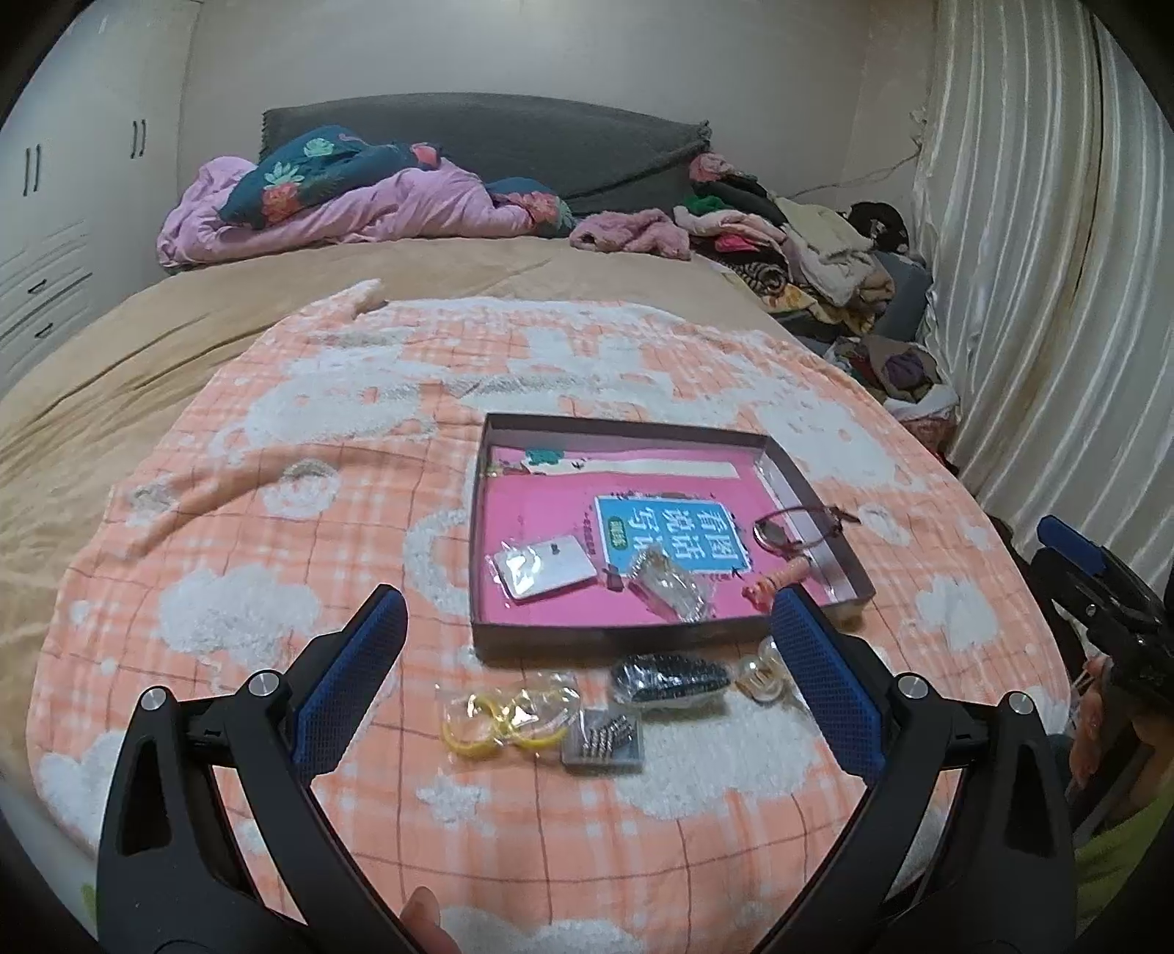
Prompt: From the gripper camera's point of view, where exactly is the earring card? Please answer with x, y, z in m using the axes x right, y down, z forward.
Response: (-0.027, 0.071, 0.308)

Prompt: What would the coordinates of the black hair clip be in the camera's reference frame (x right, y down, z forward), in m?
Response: (0.051, 0.124, 0.241)

